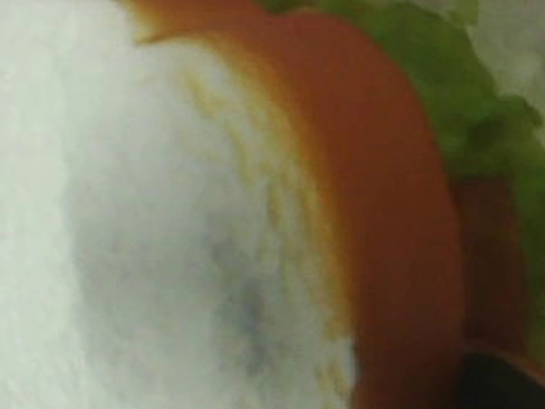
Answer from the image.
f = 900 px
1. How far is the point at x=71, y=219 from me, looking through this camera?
Roughly 11.9 centimeters
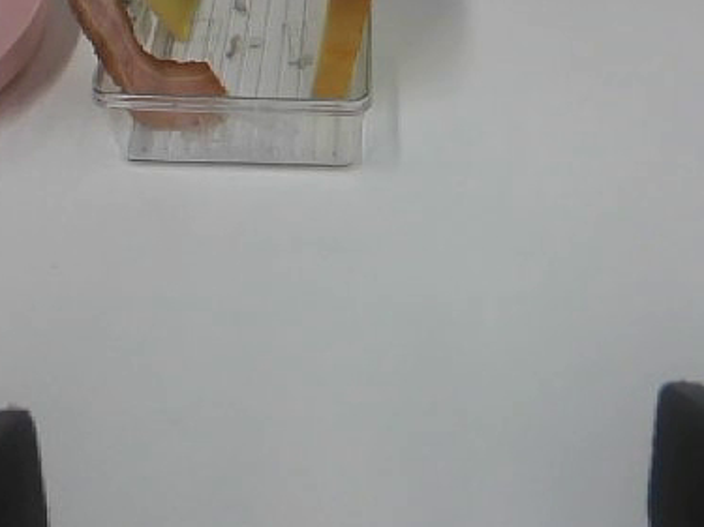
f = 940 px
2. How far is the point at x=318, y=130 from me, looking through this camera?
Roughly 45.6 centimeters
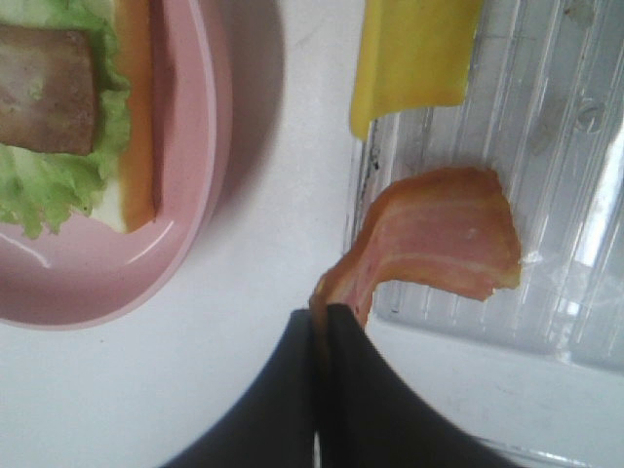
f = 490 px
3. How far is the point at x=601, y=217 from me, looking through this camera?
Roughly 16.7 centimeters
